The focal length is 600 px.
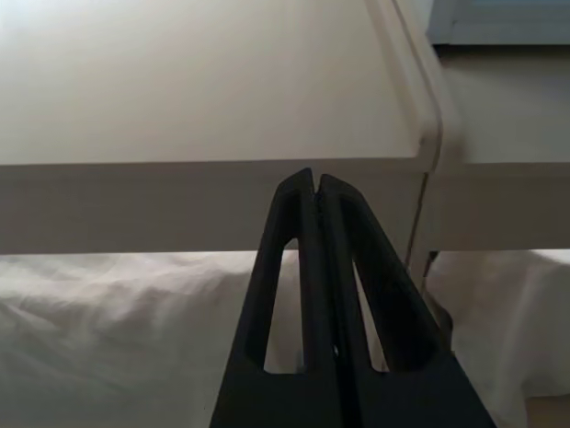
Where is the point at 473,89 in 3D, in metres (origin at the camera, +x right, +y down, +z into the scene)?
(0.155, -0.102, 0.500)

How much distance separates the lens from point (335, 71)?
521 mm

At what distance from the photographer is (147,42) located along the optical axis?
1.832ft

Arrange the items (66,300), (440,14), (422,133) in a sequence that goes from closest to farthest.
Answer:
(422,133) < (440,14) < (66,300)

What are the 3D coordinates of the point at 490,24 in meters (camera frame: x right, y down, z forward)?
(0.175, -0.162, 0.520)

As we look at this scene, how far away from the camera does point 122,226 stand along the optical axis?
1.539 ft

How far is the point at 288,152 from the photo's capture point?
0.44 metres

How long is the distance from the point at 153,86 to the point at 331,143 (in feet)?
0.54

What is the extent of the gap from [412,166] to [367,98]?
0.08m

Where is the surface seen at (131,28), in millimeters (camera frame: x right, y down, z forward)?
(-150, -180, 581)

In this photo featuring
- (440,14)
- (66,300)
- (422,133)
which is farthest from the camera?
(66,300)

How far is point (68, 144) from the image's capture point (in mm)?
442

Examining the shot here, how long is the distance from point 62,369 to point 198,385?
174 millimetres

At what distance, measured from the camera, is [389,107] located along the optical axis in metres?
0.48

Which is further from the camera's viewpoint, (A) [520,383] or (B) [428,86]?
(A) [520,383]

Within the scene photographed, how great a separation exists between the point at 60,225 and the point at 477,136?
1.072 feet

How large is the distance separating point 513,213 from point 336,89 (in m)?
0.17

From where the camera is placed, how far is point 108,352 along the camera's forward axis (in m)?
0.74

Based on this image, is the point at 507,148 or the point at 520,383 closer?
the point at 507,148

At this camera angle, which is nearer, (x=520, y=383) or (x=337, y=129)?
(x=337, y=129)

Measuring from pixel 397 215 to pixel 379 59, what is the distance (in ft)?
0.49

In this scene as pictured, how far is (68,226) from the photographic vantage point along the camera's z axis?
0.47 m

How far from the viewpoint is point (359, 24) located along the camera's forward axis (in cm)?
58.8
